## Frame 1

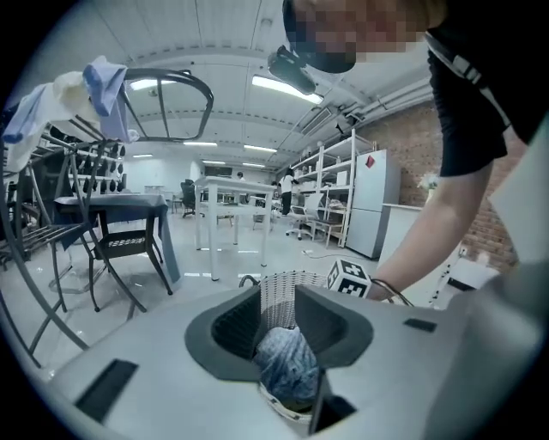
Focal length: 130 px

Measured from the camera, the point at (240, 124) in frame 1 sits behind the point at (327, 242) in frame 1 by 1.73 meters.
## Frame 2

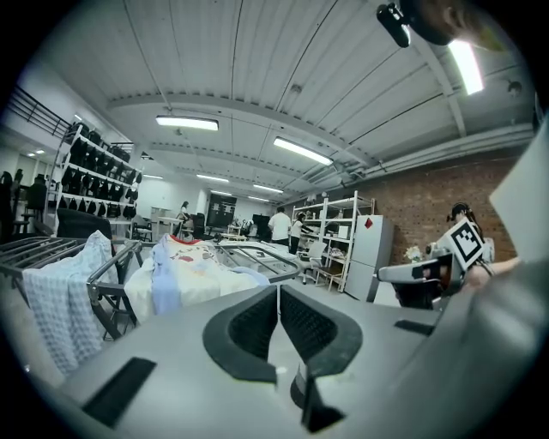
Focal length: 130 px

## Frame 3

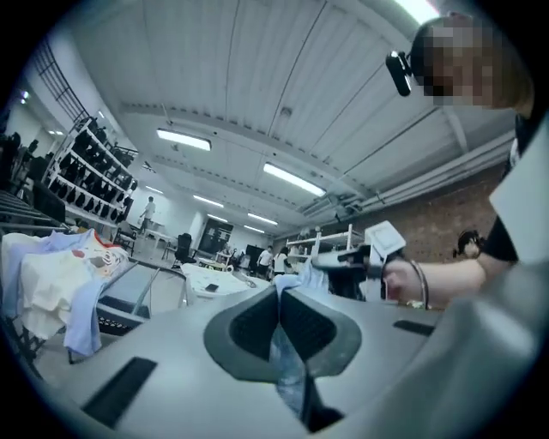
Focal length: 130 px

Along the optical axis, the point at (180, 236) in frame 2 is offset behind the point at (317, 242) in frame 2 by 1.10 meters.
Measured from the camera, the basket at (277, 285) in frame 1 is 0.47 meters away.
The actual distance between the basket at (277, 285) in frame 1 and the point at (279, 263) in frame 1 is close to 0.76 meters.
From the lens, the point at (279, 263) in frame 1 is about 1.22 meters away.
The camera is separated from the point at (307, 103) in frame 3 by 1.26 meters.
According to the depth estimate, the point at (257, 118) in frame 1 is 3.14 meters from the camera.
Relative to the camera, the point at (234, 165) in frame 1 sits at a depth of 4.80 meters.
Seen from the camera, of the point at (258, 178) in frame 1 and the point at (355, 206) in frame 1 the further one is the point at (258, 178) in frame 1.
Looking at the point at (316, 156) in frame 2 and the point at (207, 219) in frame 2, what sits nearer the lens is the point at (316, 156) in frame 2.
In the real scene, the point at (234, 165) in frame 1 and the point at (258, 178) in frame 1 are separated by 1.12 meters, point to point.
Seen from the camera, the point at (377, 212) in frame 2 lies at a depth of 2.43 meters.
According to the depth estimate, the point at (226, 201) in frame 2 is 4.74 meters from the camera.
